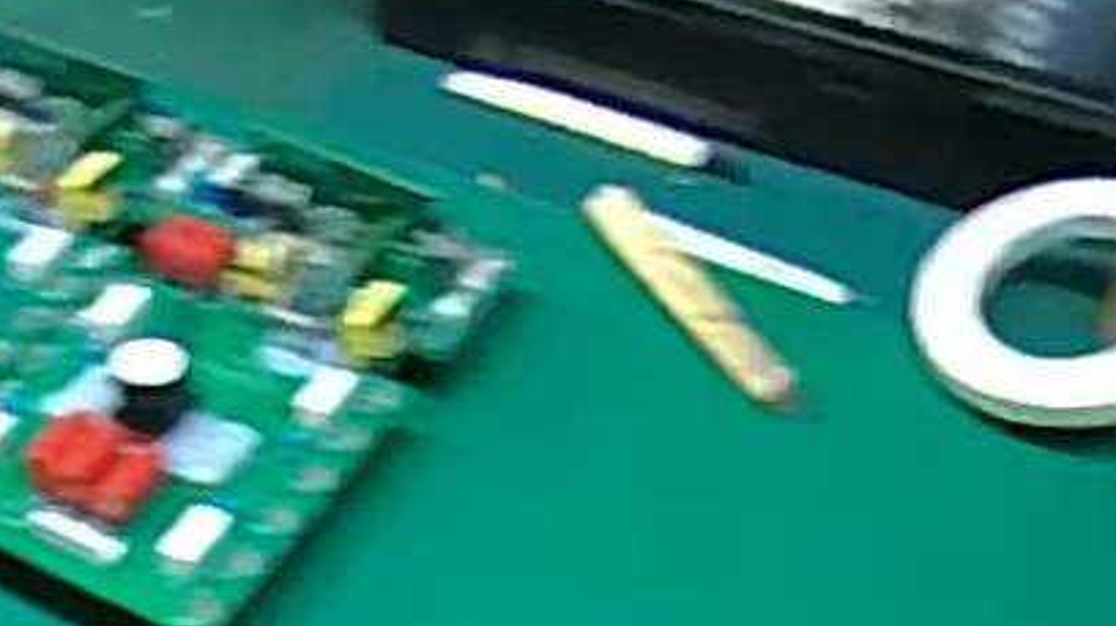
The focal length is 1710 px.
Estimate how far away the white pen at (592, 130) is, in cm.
77.1
